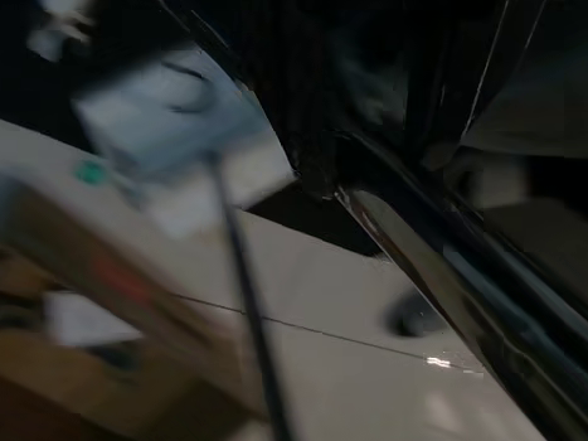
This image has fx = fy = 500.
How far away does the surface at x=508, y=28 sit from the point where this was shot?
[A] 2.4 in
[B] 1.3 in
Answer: [A]
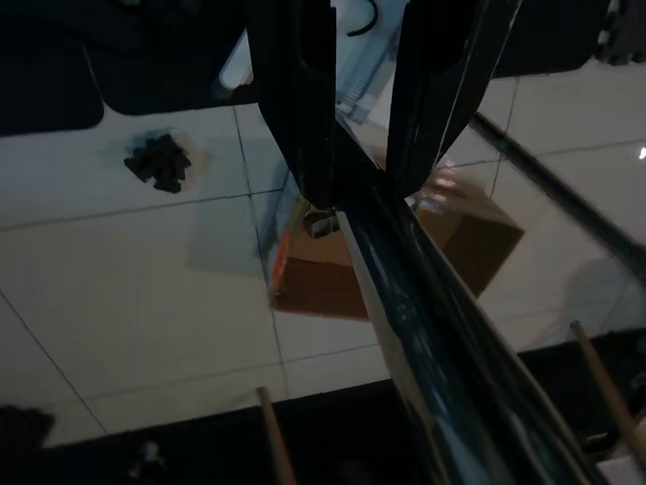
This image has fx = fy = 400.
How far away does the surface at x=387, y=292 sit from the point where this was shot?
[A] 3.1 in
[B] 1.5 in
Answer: [A]
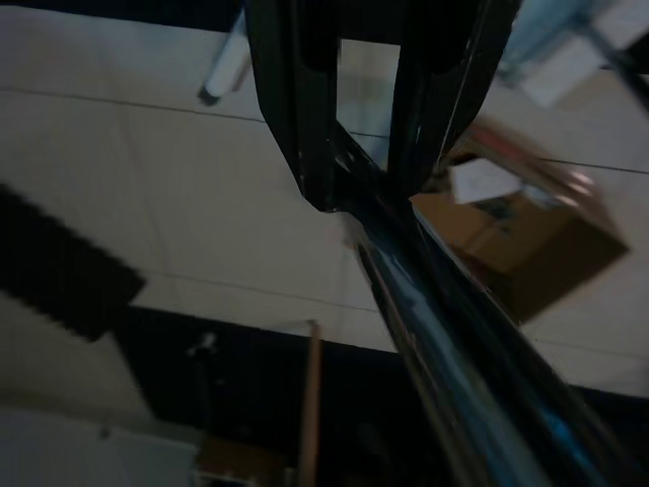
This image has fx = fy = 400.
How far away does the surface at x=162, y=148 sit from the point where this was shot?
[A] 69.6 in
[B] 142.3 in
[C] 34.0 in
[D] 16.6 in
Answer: [C]
